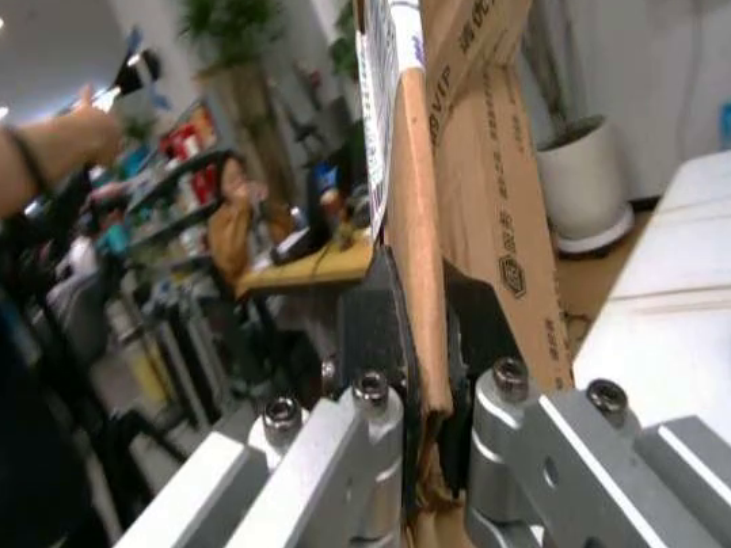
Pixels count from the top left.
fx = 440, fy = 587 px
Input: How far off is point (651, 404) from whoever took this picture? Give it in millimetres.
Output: 456 millimetres
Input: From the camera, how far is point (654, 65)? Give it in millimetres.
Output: 2212 millimetres
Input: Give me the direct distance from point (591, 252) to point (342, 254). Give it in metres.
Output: 1.606 metres
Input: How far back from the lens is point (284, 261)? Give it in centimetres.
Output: 186.6 centimetres
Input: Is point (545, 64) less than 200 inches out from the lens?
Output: Yes
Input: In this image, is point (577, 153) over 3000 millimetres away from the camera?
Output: No
